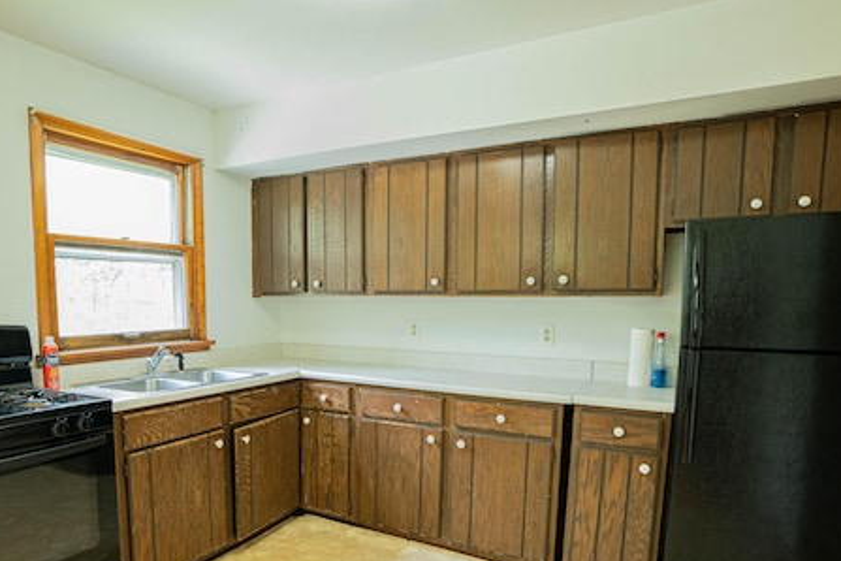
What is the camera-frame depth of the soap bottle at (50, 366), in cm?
249.0
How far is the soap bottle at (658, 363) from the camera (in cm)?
269.3
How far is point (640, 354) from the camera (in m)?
2.69
